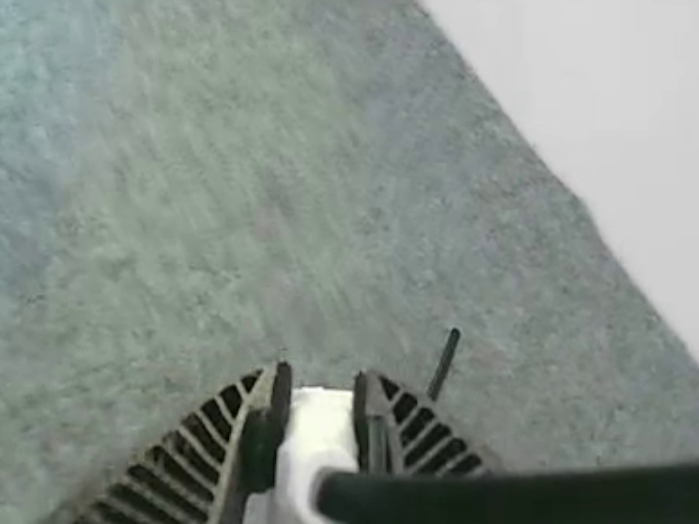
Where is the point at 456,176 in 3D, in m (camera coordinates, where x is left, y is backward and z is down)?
(-0.069, -0.520, -0.055)

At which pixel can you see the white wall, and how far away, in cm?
(685, 73), 44.9 cm

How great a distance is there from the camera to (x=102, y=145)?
1.491 feet

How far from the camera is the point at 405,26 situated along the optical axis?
588 millimetres

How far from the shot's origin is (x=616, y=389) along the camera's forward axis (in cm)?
46.5

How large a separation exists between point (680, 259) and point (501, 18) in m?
0.201

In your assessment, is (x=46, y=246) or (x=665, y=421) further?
(x=665, y=421)

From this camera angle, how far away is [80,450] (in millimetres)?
364

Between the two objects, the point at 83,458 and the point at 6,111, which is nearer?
the point at 83,458

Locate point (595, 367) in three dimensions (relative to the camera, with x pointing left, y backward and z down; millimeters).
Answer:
(-142, -469, 61)

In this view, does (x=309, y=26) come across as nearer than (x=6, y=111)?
No

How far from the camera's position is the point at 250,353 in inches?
16.20

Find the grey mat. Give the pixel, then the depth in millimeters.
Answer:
(53, 125), 452 millimeters

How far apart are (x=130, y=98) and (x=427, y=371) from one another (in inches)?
9.15

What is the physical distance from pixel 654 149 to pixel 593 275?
8.6 centimetres

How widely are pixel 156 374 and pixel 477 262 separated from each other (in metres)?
0.200

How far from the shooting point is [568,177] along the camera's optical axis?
1.773 feet

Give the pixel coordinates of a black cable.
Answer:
[647, 495]

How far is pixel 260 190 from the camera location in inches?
18.46

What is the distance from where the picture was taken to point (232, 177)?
1.535 feet
